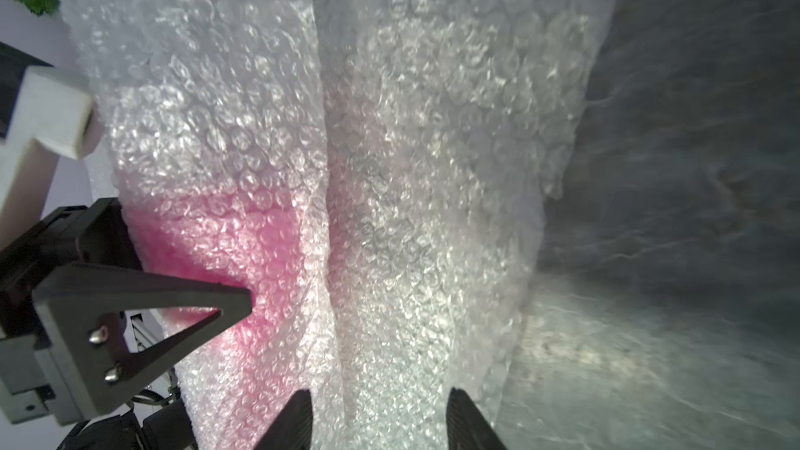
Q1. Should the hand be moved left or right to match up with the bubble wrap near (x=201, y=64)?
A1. Left.

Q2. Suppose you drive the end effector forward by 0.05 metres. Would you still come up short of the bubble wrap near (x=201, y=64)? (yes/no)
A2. Yes.

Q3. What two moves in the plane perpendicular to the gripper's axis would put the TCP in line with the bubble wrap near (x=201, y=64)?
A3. 0.071 metres left; 0.093 metres up.

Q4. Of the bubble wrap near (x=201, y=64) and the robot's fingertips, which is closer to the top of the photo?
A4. The bubble wrap near (x=201, y=64).

